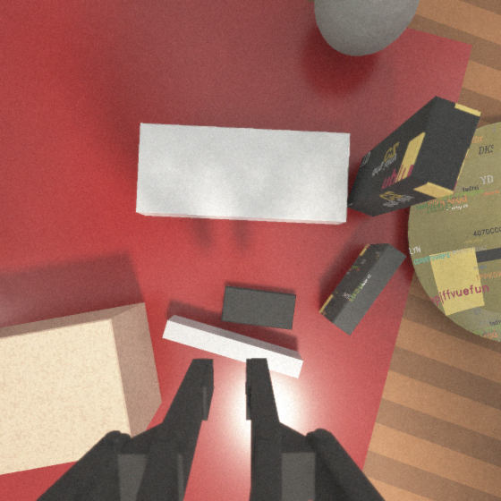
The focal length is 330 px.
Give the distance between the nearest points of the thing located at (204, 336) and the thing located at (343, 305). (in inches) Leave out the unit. 1.3
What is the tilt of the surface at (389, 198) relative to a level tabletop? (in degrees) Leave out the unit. 90
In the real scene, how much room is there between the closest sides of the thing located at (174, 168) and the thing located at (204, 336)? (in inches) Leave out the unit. 2.9
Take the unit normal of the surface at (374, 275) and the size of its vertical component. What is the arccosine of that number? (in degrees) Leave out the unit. 1
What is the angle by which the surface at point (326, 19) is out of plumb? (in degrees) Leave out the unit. 9
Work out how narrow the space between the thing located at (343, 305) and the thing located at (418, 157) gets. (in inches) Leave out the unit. 0.8
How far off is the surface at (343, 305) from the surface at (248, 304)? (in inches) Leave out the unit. 2.7
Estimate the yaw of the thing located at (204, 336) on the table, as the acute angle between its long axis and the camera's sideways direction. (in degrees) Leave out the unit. 17
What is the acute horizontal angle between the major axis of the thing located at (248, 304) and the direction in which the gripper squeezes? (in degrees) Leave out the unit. 8
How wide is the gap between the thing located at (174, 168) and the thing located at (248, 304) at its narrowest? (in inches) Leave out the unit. 1.9
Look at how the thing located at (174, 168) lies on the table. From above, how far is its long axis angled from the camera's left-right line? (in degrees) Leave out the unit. 3
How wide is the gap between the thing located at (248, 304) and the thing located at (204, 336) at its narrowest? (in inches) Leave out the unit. 0.3
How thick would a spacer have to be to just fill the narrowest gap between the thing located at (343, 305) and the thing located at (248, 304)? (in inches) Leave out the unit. 0.8
